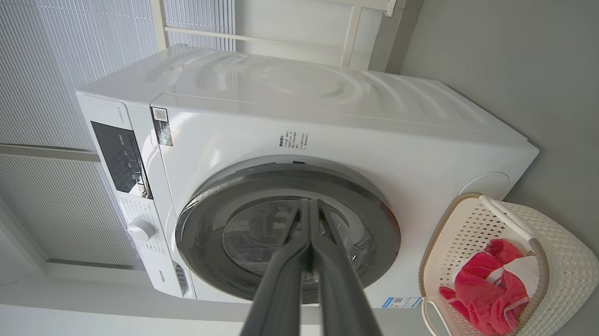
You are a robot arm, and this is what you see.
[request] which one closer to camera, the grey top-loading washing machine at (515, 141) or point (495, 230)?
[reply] no grey top-loading washing machine in view
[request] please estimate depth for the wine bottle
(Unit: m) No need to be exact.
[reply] can't see any wine bottle
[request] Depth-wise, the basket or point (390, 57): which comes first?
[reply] basket
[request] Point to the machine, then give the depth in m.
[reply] (434, 135), 0.43 metres
